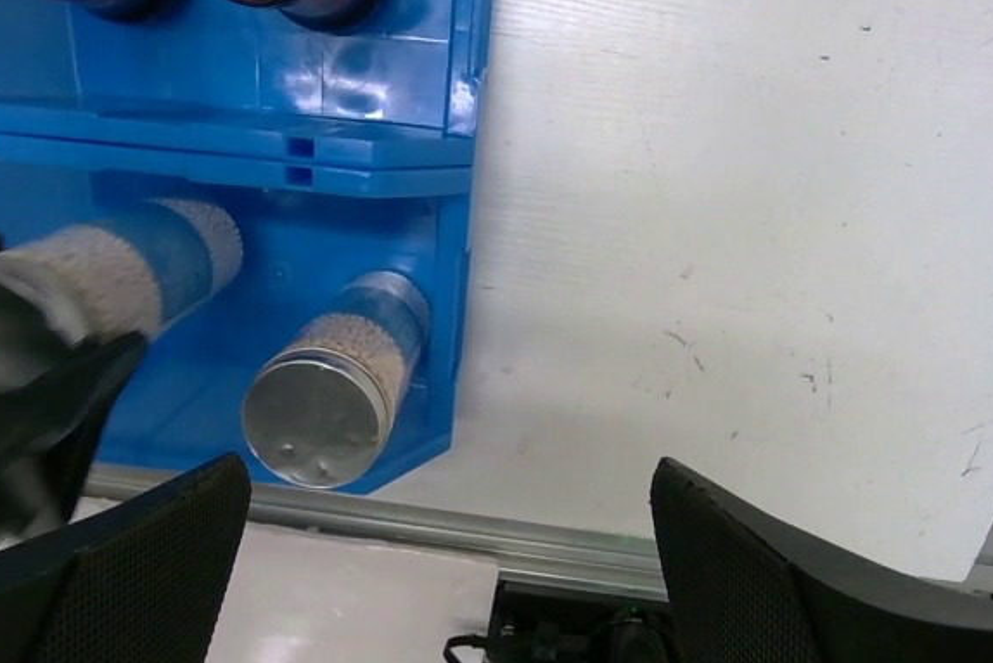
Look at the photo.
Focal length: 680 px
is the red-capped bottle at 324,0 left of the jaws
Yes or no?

yes

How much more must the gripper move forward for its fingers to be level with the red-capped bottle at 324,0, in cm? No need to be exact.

22 centimetres

